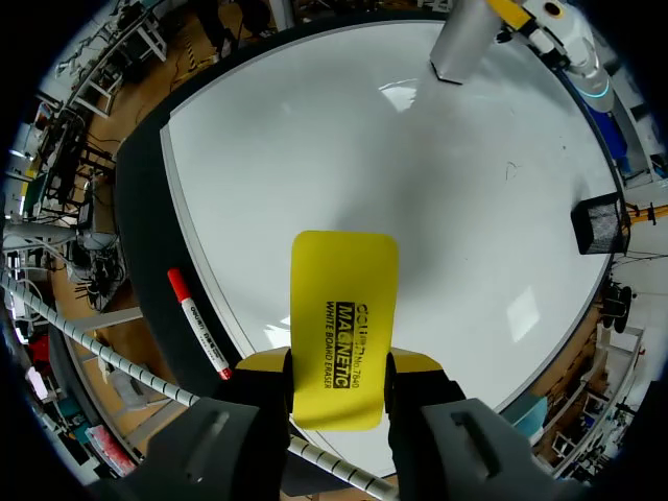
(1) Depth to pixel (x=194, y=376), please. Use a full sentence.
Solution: The z-distance from the camera to pixel (x=194, y=376) is 189 mm.
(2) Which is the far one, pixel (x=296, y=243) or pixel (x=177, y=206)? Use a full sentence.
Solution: Comparing pixel (x=177, y=206) and pixel (x=296, y=243), the more distant object is pixel (x=177, y=206).
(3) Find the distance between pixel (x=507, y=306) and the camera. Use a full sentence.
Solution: Seen from the camera, pixel (x=507, y=306) lies at a depth of 183 mm.
